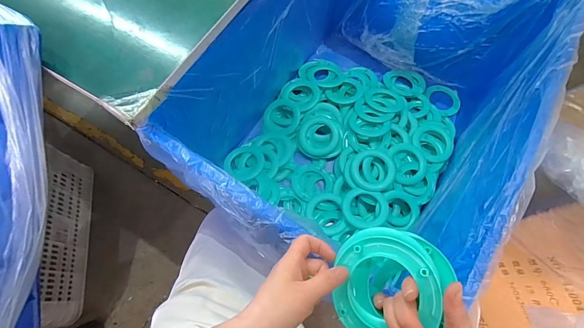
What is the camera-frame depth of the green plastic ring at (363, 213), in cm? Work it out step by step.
Edge pixels: (341, 208), (389, 208)
Actual size across the line of sight: about 11.3 cm
Size in the image = 389 - 341 = 48 px
Focal length: about 320 px
Distance from the camera = focal length * actual size / size in the image = 320 * 11.3 / 48 = 75.3 cm
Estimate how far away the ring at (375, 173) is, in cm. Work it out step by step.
Edge pixels: (349, 170), (396, 170)
Actual size across the line of sight: about 11.5 cm
Size in the image = 396 - 349 = 47 px
Distance from the camera = focal length * actual size / size in the image = 320 * 11.5 / 47 = 78.3 cm
